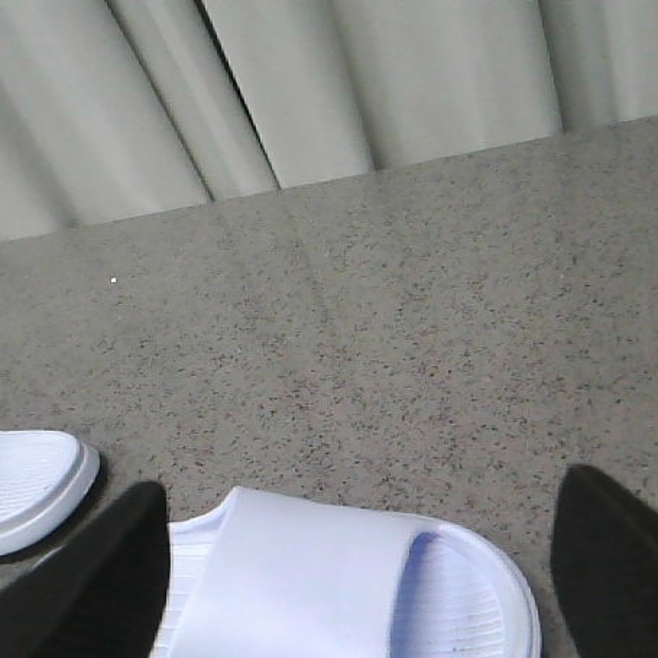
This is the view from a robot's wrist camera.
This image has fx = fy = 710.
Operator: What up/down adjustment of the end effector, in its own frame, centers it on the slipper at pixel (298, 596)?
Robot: 11.0 cm down
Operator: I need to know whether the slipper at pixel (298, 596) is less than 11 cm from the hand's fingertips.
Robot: nope
